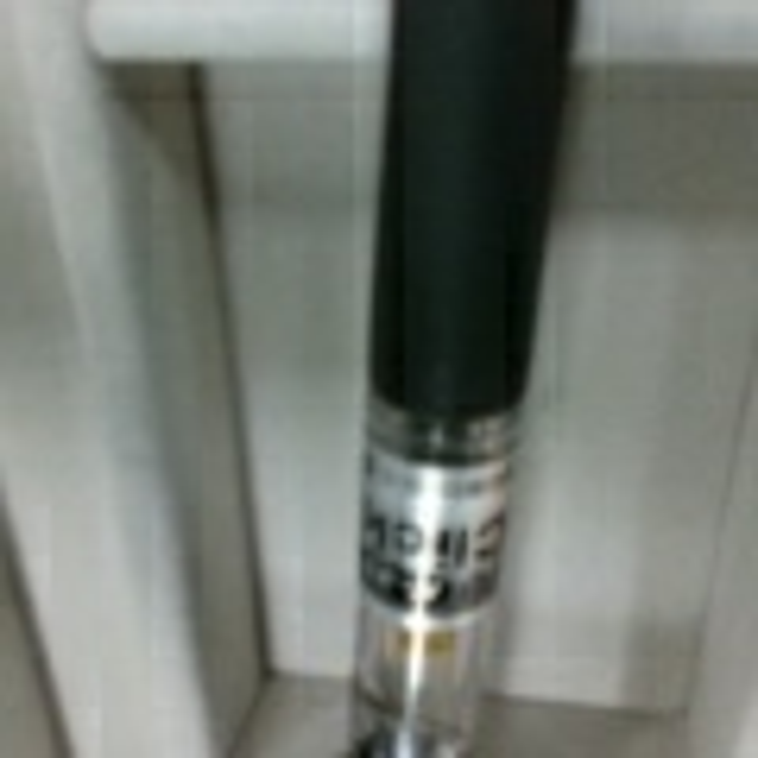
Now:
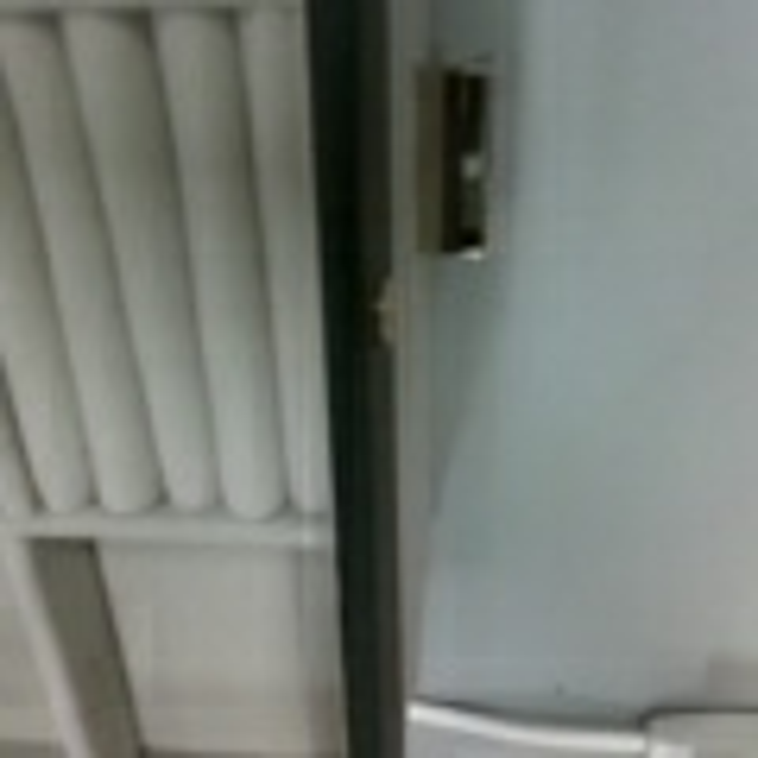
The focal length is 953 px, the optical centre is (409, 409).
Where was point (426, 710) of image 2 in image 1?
out of view
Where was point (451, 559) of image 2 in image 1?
out of view
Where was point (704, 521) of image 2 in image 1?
out of view
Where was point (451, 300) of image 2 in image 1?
out of view
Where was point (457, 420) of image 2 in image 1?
out of view
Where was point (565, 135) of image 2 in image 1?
out of view
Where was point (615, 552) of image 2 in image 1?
out of view
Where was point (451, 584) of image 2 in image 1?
out of view
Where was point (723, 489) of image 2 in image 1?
out of view
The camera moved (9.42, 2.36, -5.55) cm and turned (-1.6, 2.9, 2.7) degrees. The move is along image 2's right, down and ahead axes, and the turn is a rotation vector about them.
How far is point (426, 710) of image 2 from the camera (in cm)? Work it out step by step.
Same point in image 1: out of view, so can't triangulate
Estimated depth ~ 31.5 cm
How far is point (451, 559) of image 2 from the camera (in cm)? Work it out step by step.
Same point in image 1: out of view, so can't triangulate
Estimated depth ~ 28.3 cm
